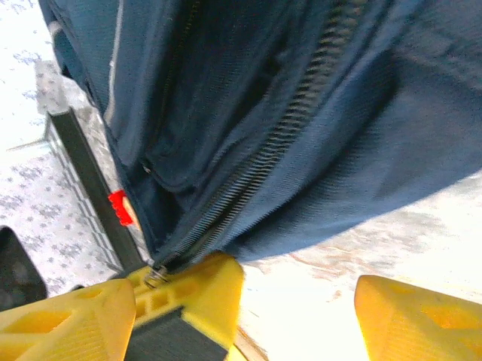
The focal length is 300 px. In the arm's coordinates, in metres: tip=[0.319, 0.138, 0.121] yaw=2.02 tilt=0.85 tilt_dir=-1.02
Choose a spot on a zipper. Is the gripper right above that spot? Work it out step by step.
Zipper: at (231, 197)
Spot straight below the gripper: (395, 179)
Offset right in the picture ≈ -0.019 m
Offset up in the picture ≈ 0.023 m, after correcting for the viewing angle (in raw pixels, the point is below the landing spot)
Picture right, in the arm's axes = (cos(yaw), sin(yaw)) = (cos(2.02), sin(2.02)) = (-0.434, 0.901)
Picture up, in the arm's axes = (-sin(yaw), cos(yaw)) = (-0.901, -0.434)
Move = offset right · picture right + offset up · picture up = -0.019 · (-0.434, 0.901) + 0.023 · (-0.901, -0.434) = (-0.012, -0.027) m
New position = tip + move = (0.319, 0.138) + (-0.012, -0.027) = (0.307, 0.111) m
Length of the move = √((-0.012)² + (-0.027)²) = 0.030 m
Lined up (within 0.02 m)? 0.030 ≥ 0.02, so no
